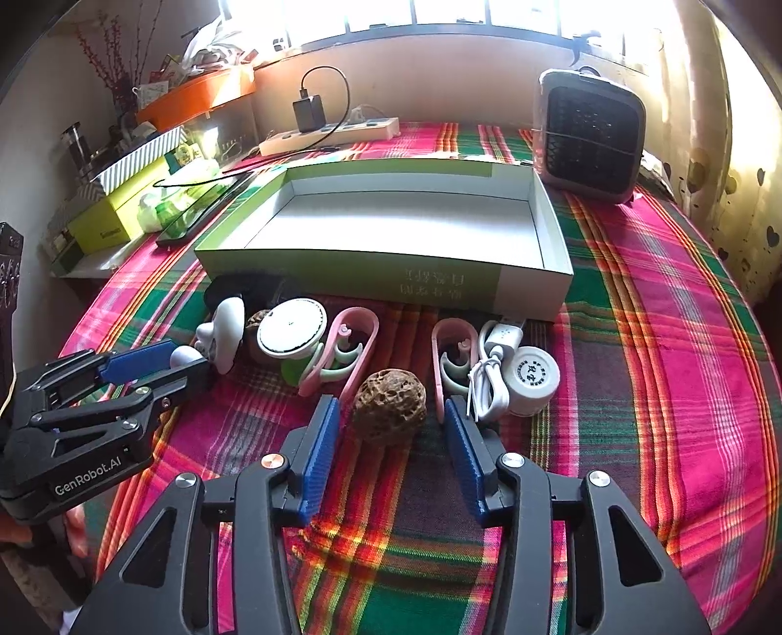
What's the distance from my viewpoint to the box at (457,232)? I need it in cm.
Its depth is about 21.0cm.
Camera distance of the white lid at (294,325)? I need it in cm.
Looks like 13.0cm.
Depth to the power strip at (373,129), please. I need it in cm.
That's 39.4cm.
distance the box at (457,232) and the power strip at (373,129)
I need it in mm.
Estimated: 311mm.
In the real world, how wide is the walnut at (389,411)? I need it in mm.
Probably around 27mm.
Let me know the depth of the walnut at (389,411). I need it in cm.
It's 10.5cm away.
